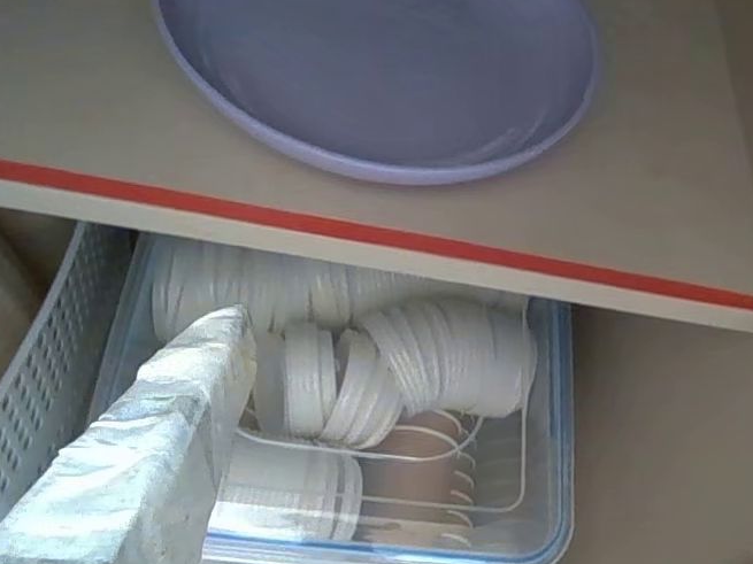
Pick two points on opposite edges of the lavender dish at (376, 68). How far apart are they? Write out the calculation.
Actual size: about 18.8 cm
Endpoints: (183, 68), (599, 68)
Size in the image = 599 - 183 = 416 px
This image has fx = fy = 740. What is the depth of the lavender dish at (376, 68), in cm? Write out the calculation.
Distance from the camera = focal length * actual size / size in the image = 740 * 18.8 / 416 = 33.4 cm
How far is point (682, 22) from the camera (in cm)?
42.8
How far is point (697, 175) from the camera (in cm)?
36.5
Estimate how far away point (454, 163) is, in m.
0.317
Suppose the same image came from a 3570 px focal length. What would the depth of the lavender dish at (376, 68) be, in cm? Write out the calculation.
Distance from the camera = focal length * actual size / size in the image = 3570 * 18.8 / 416 = 161.3 cm
